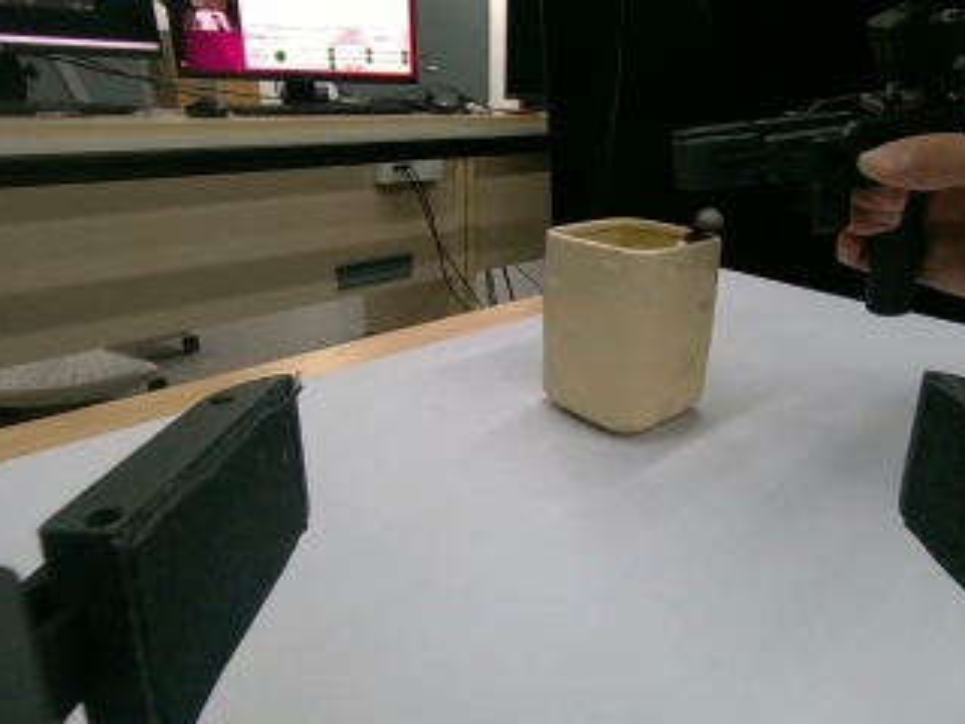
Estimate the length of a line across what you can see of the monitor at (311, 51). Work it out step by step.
Actual size ≈ 58.5 cm
Endpoints: (173, 51), (414, 51)
Apparent size = 414 - 173 = 241 px
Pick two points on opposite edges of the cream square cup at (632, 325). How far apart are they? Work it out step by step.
Actual size ≈ 9.6 cm
Endpoints: (545, 321), (711, 330)
Apparent size = sqrt((711 - 545)^2 + (330 - 321)^2) = 166 px
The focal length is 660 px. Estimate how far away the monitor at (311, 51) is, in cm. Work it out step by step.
Depth = focal length * actual size / apparent size = 660 * 58.5 / 241 = 160.2 cm
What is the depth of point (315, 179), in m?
1.444
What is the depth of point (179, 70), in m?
1.558
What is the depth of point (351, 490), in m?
0.325
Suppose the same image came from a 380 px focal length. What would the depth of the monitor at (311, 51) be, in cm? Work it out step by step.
Depth = focal length * actual size / apparent size = 380 * 58.5 / 241 = 92.2 cm
